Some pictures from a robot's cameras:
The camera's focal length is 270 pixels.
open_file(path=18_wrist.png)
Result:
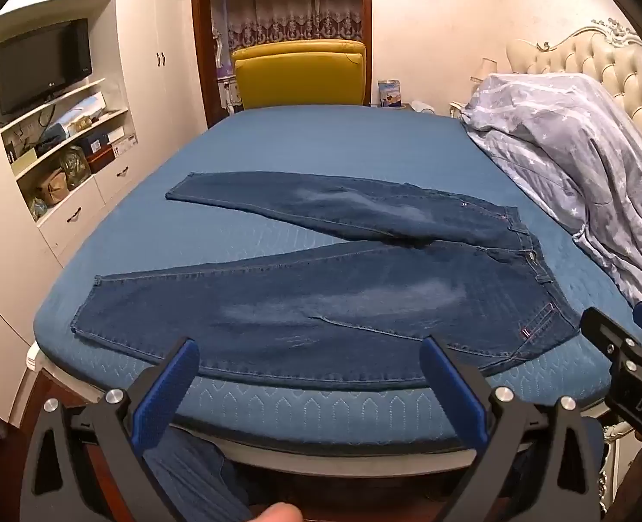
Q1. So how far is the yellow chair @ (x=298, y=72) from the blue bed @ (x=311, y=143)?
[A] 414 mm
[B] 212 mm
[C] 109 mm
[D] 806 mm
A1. [D]

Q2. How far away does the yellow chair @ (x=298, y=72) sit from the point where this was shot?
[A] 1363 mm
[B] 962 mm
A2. [A]

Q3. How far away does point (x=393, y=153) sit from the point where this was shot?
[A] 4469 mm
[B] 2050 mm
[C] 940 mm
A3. [C]

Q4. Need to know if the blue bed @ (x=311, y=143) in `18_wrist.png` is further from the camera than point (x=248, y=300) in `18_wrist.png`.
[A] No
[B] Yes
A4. [B]

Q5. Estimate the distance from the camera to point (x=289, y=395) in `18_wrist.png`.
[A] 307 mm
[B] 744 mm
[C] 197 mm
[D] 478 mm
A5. [A]

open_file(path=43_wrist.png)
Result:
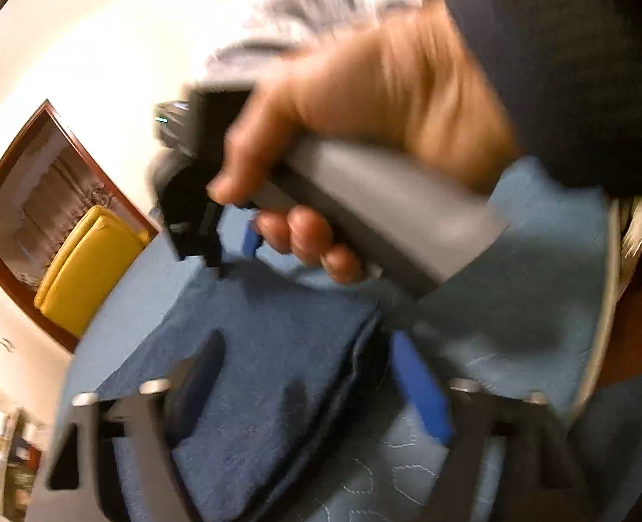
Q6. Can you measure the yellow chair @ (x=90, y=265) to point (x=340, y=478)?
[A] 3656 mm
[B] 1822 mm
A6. [B]

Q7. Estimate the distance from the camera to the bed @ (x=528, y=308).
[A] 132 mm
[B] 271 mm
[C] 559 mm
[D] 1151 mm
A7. [A]

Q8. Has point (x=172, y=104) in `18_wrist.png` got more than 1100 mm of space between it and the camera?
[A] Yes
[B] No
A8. [A]

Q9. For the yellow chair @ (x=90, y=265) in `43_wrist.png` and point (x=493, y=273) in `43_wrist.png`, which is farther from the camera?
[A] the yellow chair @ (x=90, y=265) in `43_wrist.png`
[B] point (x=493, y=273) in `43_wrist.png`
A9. [A]

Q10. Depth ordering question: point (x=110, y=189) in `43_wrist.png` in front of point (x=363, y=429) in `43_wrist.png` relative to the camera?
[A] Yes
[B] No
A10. [B]

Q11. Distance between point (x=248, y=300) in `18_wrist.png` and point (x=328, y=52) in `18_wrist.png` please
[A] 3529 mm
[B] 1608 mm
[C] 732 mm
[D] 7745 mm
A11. [B]

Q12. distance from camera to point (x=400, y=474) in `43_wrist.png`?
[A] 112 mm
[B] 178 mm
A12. [A]

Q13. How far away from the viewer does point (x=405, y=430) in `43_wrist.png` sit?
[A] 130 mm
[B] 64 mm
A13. [A]

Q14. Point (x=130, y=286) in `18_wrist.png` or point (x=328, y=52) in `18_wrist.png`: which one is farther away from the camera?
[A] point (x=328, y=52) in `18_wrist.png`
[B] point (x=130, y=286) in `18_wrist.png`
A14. [A]

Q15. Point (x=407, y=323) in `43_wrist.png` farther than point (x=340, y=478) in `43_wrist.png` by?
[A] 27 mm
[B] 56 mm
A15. [B]

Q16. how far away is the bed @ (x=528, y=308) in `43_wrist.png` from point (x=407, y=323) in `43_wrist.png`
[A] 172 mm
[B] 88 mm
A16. [B]

